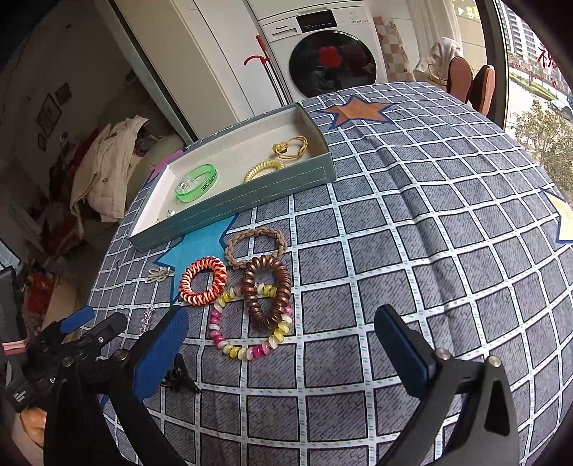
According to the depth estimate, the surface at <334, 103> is 14.0 inches from the camera.
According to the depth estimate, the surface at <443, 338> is 4.1 inches from the camera.
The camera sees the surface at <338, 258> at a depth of 6.8 inches.
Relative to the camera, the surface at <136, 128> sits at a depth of 35.8 inches.
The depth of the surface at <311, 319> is 5.9 inches.
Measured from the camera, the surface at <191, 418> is 5.0 inches away.
